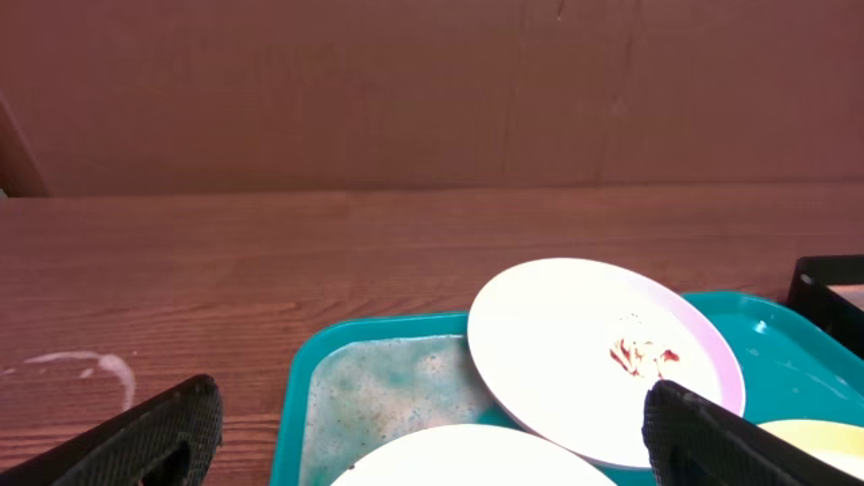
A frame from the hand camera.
Prompt: how much further forward from the fingertips to the white plate at (454, 454)
In inches, please. No need to be exact. Just the number.
Response: 3

Prompt: Straight-line distance, gripper fingertips to the teal tray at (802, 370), in inches? No need to be exact. Just the number.
Response: 15

Prompt: left shift needed to align gripper with the white plate at (454, 454)? Answer yes or no.
Response: No

